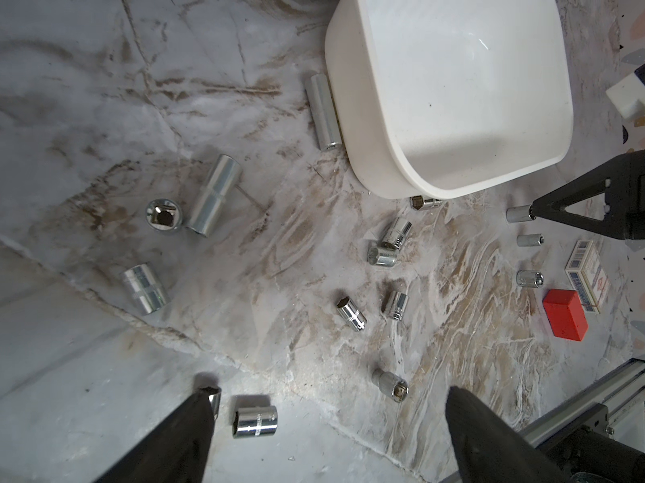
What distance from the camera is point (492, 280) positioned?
30.4 cm

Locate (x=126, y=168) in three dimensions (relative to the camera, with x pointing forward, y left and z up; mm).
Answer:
(158, 110, 38)

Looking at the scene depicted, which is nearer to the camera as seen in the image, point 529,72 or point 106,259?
point 106,259

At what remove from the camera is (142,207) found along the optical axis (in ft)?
0.53

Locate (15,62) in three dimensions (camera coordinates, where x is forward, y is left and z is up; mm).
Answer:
(141, 149, 82)

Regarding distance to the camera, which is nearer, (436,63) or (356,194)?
(356,194)

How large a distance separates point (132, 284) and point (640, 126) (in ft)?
2.79

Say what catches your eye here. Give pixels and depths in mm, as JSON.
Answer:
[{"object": "short socket", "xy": [255, 422], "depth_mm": 167}]

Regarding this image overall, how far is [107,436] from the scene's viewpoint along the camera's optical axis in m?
0.15

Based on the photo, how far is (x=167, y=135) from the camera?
167 millimetres

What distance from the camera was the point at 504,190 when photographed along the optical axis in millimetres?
320

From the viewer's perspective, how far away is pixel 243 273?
183mm

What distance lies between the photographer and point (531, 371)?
33.4 centimetres

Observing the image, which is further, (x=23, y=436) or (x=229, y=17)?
(x=229, y=17)

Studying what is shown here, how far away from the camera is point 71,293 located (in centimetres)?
14.4

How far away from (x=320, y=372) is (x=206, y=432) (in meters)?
0.12

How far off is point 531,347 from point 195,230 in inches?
16.03

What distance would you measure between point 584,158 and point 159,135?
0.58 m
